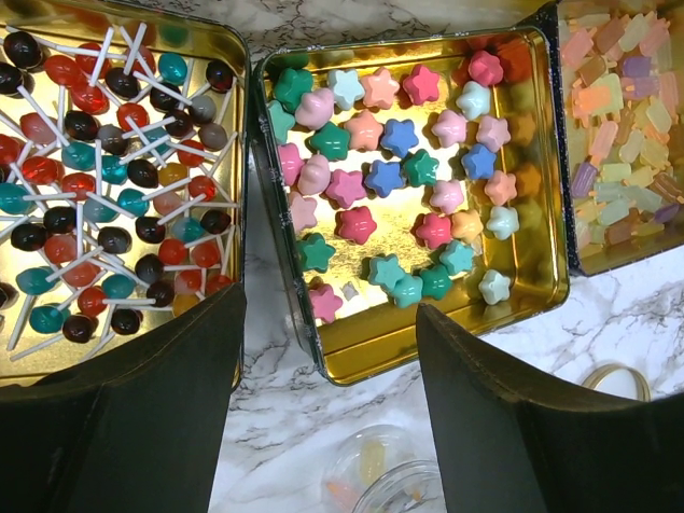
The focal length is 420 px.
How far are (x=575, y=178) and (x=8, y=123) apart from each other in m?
0.355

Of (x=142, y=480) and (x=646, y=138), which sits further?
(x=646, y=138)

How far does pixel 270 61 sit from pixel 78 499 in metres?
0.193

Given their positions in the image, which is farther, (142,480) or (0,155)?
(0,155)

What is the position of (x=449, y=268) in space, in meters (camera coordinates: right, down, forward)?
(0.072, 0.008, 0.280)

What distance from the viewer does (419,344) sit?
14.1cm

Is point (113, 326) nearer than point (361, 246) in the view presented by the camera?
Yes

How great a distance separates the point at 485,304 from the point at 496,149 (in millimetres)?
107

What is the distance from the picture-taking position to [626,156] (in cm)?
33.1

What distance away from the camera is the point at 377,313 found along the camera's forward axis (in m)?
0.280

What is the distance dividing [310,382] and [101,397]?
8.44 inches

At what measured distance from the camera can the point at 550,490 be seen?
5.7 centimetres

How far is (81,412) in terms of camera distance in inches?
2.38

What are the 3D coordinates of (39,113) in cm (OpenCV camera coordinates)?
(-13.8, -6.5, 19.2)

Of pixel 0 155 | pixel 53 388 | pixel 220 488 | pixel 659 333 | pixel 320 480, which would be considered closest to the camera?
pixel 53 388

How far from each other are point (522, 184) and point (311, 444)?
0.225m

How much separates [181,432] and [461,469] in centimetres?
6.4

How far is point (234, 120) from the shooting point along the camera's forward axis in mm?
232

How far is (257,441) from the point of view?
26.6 centimetres

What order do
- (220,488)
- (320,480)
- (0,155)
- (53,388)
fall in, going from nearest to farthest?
(53,388) → (0,155) → (220,488) → (320,480)

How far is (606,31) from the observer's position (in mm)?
304

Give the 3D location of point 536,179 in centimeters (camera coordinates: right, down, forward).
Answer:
(12.7, -5.0, 27.3)

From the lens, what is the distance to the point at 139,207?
215mm
